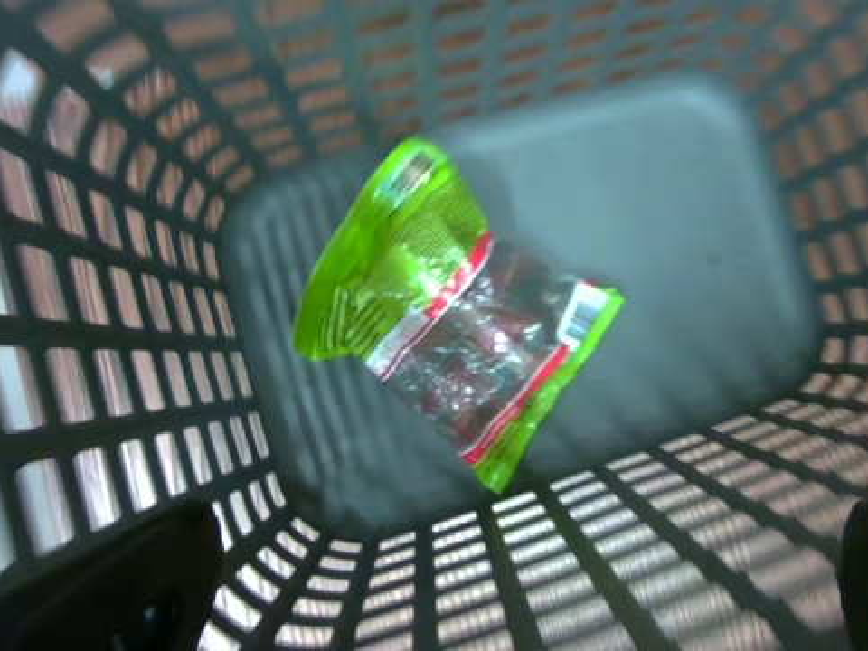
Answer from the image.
Is the basket near column 818, row 156 inside 0.8 m of the manipulator's finger tips? Yep
gap between jaw tips and the green packet near column 472, row 326, in meters? No need to be exact. Around 0.23 m
